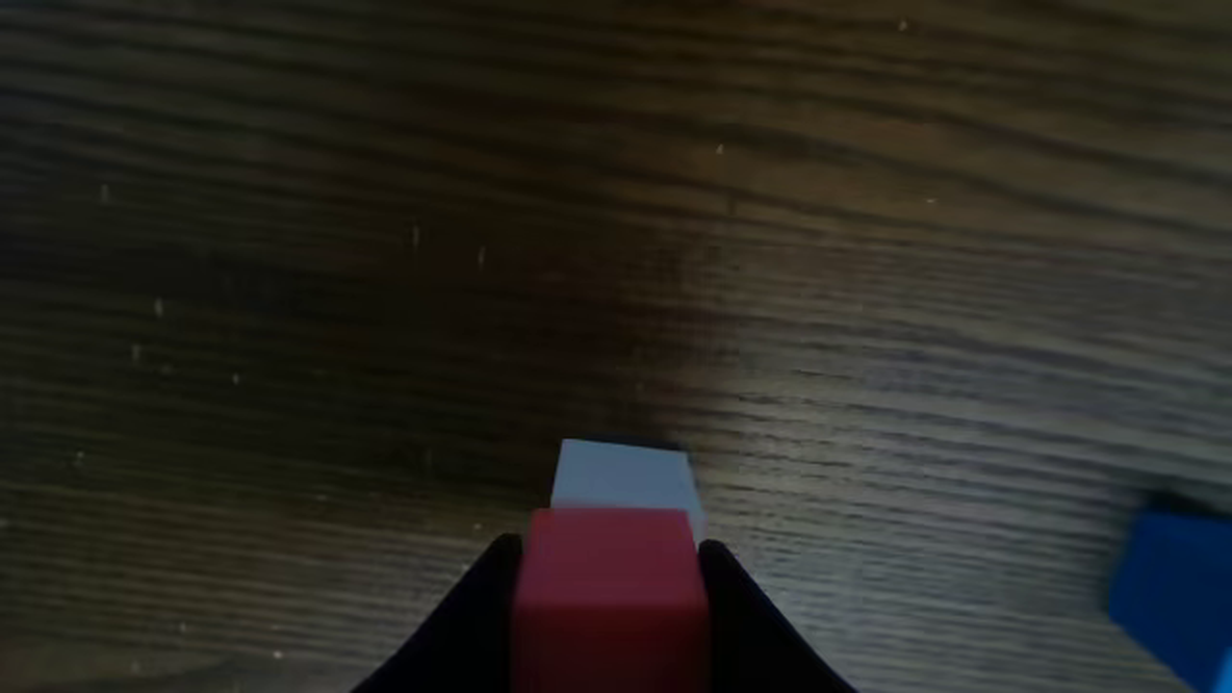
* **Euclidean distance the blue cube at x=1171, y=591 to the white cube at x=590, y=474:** 11.7 cm
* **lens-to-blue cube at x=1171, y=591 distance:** 12.2 cm
